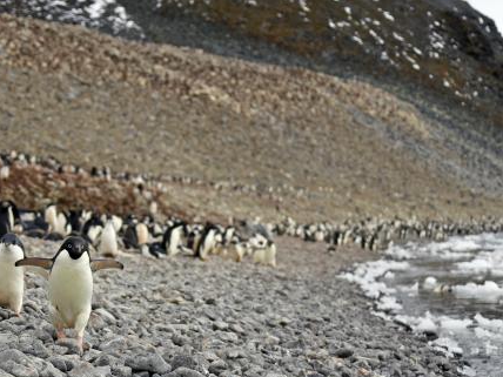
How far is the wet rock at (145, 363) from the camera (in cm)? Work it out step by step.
Edges: (125, 362), (170, 365)
True span ≈ 37.9 cm
Span in pixels = √((170 - 125)² + (365 - 362)²) = 45 px
Focal length ≈ 730 px
Depth = focal length · true span / span in pixels = 730 · 37.9 / 45 = 614.8 cm
